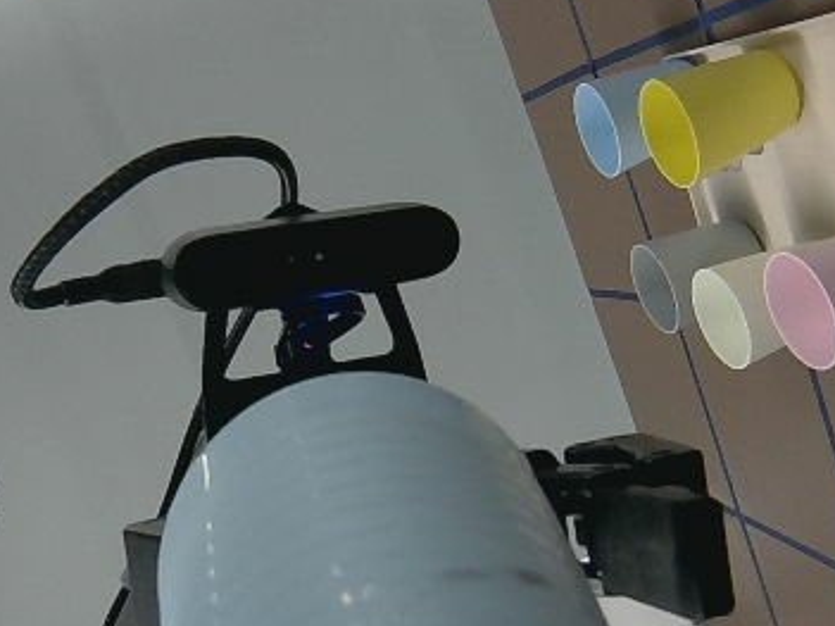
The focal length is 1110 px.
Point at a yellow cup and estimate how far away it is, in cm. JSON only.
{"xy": [712, 113], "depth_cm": 73.3}
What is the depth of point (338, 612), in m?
0.13
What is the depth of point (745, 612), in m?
1.25
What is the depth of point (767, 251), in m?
0.87
